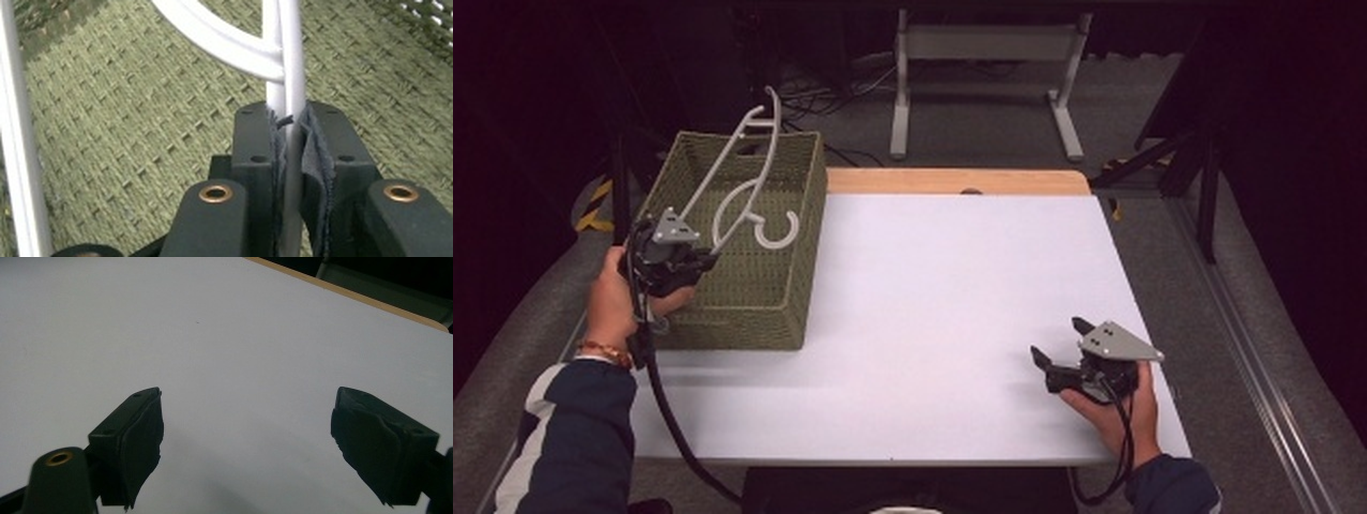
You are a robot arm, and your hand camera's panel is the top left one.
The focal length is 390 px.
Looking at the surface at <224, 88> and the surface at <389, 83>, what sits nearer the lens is the surface at <389, 83>.
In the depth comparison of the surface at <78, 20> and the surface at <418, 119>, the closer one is the surface at <418, 119>.
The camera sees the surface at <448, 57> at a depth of 220 mm.
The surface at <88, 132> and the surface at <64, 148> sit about 20 mm from each other.
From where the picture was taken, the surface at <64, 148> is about 286 mm away.
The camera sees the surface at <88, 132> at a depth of 285 mm.
